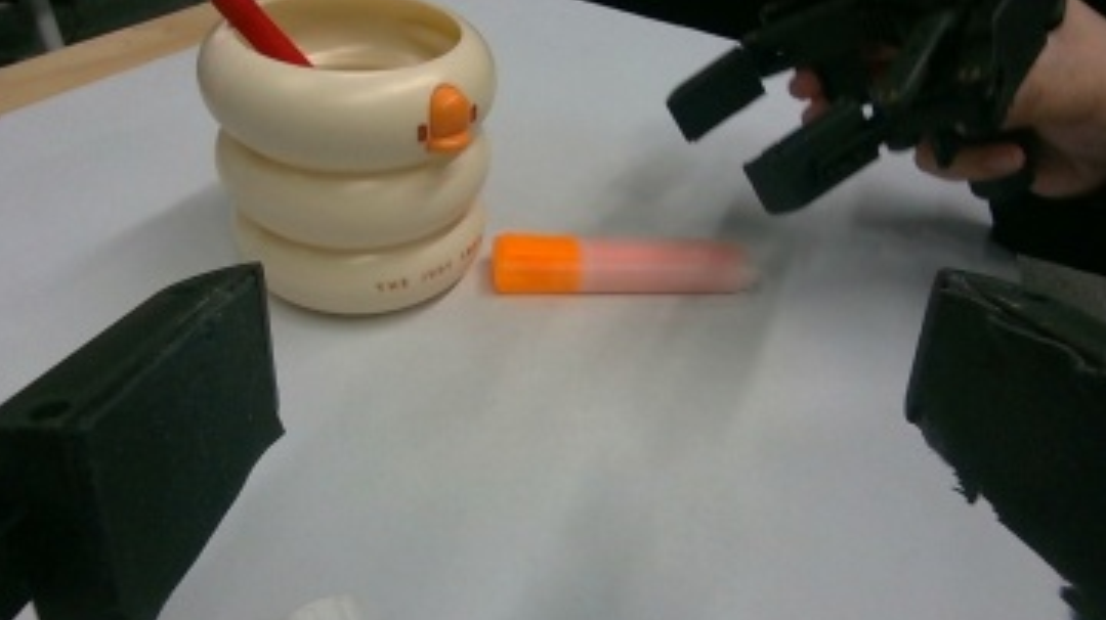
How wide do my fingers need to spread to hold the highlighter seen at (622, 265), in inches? It measures about 0.9 in.
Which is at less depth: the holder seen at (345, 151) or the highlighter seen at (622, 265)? Closer: the holder
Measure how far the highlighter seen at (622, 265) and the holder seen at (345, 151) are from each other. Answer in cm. Around 12.8 cm.
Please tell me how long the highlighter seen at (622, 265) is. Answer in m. 0.115 m.
